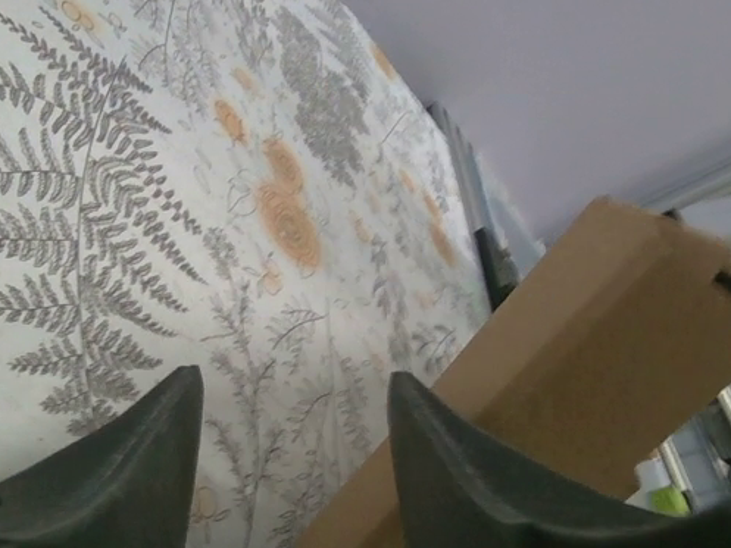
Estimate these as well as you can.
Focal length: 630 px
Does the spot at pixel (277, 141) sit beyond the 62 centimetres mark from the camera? Nope
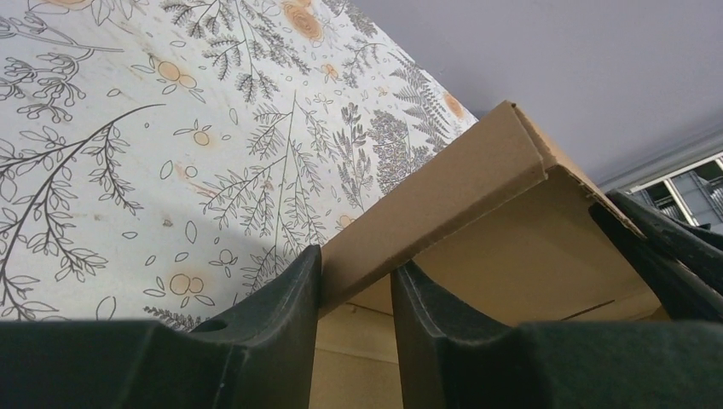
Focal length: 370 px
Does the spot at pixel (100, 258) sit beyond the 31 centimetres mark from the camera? Nope
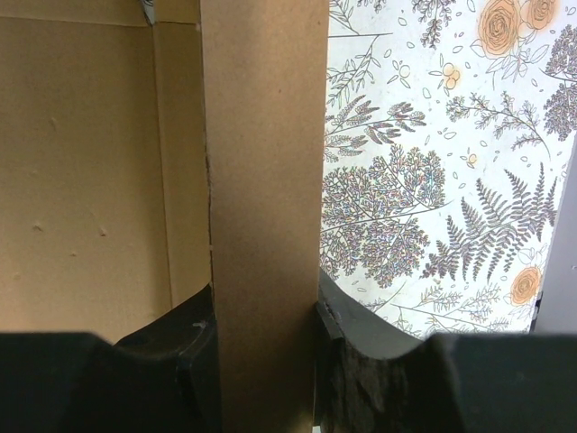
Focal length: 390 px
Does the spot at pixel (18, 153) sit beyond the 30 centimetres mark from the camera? Nope
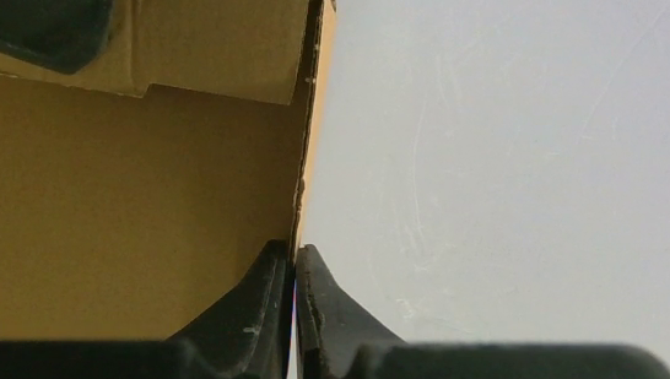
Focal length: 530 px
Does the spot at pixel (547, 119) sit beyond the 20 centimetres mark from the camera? Yep
